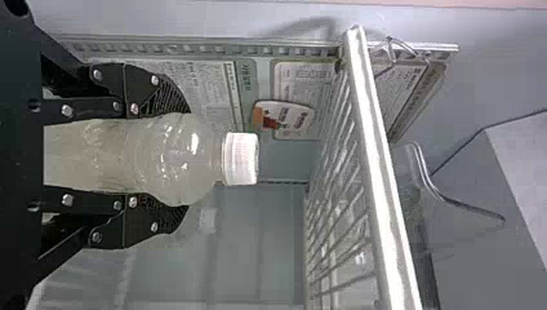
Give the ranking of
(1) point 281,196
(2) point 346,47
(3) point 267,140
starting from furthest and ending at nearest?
(1) point 281,196 → (3) point 267,140 → (2) point 346,47

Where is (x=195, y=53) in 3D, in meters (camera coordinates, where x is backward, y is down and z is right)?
(-0.253, -0.091, -0.075)

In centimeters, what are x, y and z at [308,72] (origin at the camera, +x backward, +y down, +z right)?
(-27.1, -7.8, 3.0)

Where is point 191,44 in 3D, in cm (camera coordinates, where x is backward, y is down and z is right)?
(-24.4, -9.5, -7.5)

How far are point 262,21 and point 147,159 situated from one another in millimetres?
150

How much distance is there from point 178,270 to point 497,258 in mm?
428

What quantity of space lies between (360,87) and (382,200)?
0.241 ft

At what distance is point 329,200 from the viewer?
29.5 cm

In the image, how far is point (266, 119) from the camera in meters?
0.325

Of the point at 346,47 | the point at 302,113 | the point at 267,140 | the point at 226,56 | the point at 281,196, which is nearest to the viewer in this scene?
the point at 346,47

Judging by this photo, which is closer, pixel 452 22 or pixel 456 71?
pixel 452 22

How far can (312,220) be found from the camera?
15.85 inches

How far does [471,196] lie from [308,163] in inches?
8.55

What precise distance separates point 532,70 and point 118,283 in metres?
0.569

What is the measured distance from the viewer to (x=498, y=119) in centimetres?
32.5

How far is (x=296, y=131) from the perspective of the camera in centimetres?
35.1

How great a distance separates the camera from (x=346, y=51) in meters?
0.195

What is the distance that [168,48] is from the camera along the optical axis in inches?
9.76

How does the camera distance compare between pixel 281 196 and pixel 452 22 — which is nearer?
pixel 452 22

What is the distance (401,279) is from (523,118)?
321 mm

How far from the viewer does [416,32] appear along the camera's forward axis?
23.0cm

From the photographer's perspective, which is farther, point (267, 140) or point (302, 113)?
point (267, 140)

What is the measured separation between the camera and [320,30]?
23.0cm
